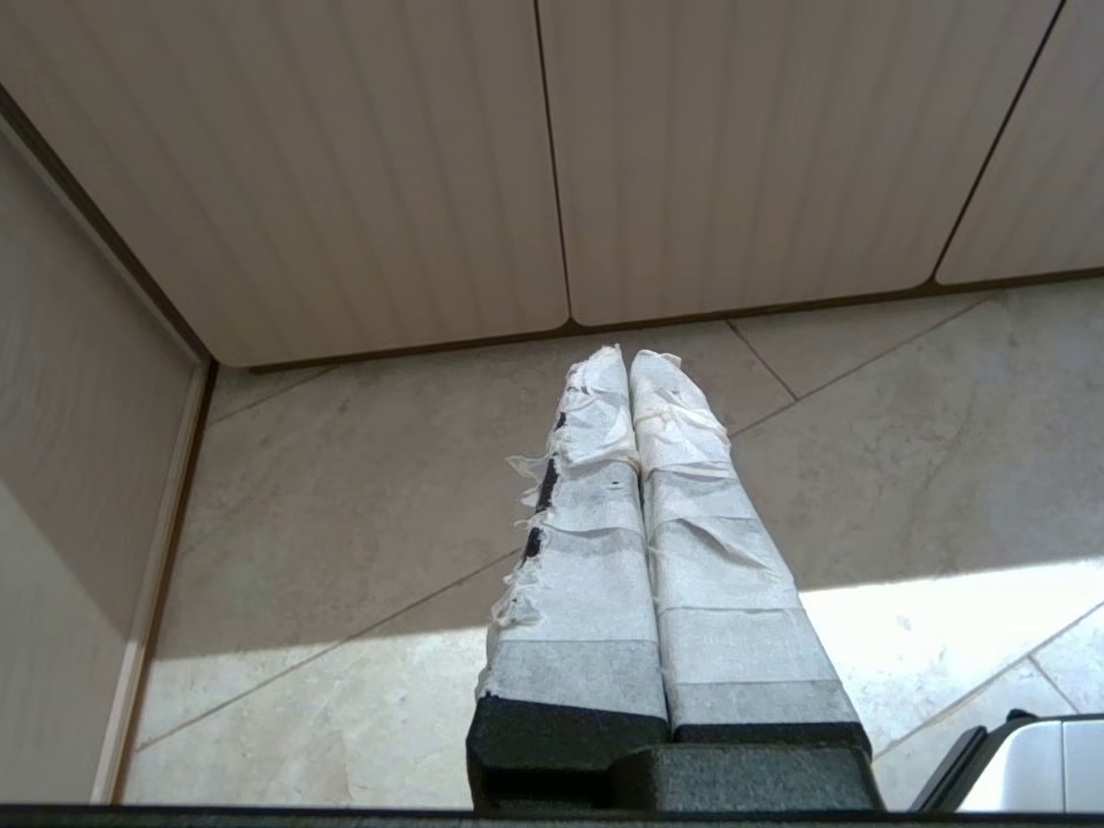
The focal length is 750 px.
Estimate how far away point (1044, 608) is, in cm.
71.8
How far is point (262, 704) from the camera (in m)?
0.720
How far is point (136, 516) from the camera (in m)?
0.765
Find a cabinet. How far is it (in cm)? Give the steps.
Location: (749, 151)
Edges: (556, 162), (981, 162)
Size in pixels = 981 - 556 = 425 px
Real size ~ 42.0 cm
Depth = focal length * real size / size in pixels = 750 * 42.0 / 425 = 74.1 cm
